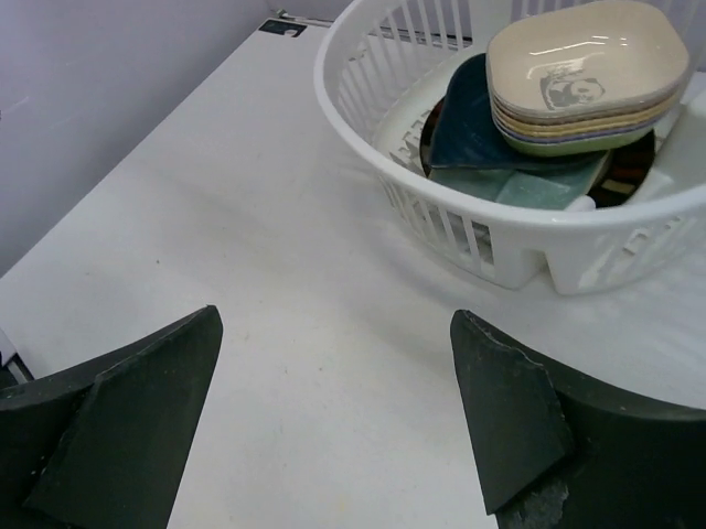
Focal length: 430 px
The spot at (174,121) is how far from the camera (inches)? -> 29.6
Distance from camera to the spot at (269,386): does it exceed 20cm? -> Yes.
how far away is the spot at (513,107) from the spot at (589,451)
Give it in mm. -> 348
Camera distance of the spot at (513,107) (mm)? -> 357
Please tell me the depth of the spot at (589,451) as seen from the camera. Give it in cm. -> 6.6
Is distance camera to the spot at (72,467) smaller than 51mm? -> No.
